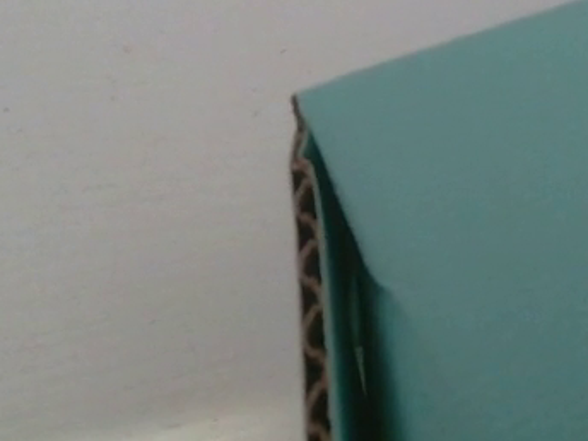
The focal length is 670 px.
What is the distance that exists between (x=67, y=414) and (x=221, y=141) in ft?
0.199

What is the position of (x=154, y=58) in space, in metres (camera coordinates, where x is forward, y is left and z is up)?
(0.140, 0.027, 0.032)

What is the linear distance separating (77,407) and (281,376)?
3.9cm

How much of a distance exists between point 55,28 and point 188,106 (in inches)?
1.14

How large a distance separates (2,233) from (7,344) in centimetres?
2.1

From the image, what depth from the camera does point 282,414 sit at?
137 mm

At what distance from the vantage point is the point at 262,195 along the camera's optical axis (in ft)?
0.462

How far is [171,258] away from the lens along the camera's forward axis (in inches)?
5.38

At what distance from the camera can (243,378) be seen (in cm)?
13.6

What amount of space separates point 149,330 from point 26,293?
23 mm

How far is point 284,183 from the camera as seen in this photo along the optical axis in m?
0.142

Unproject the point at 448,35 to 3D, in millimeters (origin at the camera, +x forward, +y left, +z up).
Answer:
(152, -35, 42)

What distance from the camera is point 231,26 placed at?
14.3 centimetres

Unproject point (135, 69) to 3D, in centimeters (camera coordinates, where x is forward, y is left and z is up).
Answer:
(13.9, 3.1, 3.0)

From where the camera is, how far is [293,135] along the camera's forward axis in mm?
139

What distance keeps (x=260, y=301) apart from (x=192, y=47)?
2.12 inches

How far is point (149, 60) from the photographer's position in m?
0.140

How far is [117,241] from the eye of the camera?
135mm
